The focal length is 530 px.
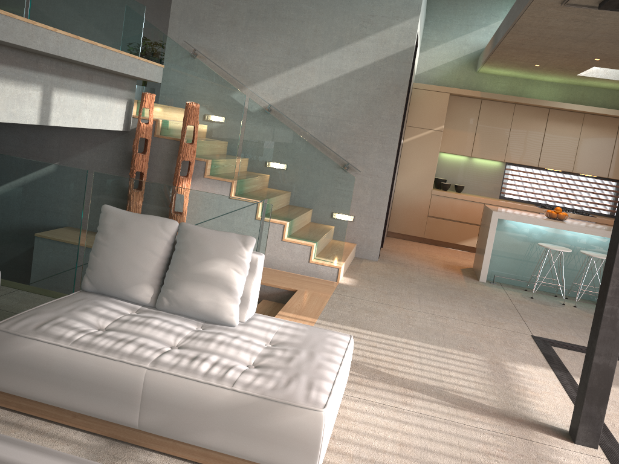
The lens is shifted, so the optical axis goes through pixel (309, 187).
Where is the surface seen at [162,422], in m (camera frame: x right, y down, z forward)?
(-0.62, 1.00, 2.27)

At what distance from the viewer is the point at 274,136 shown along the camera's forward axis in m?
5.70

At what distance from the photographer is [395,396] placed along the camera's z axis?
322 cm

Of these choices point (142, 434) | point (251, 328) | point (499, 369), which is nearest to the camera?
point (142, 434)

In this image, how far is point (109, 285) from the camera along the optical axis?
2.98m

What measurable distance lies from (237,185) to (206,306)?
3043 mm

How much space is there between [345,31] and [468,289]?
3.52 meters

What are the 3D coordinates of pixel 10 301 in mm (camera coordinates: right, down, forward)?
(-2089, 801, 3733)

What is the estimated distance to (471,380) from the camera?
11.9ft

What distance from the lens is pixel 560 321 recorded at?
545 centimetres

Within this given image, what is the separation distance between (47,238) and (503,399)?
3.35 metres

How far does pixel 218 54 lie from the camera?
715 centimetres

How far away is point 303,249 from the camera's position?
563 cm

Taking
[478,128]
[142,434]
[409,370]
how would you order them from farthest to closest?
1. [478,128]
2. [409,370]
3. [142,434]

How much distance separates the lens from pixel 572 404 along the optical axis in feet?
11.5

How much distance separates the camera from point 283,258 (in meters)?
5.68

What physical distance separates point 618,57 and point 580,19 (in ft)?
5.54

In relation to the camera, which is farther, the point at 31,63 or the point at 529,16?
the point at 529,16

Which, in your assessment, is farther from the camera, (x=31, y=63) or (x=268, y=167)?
(x=268, y=167)

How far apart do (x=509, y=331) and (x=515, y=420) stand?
5.88 ft

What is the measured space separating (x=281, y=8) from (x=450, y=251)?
4.51 metres

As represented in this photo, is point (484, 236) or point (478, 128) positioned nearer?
point (484, 236)

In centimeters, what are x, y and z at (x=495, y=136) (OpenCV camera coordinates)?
(302, -83, 868)
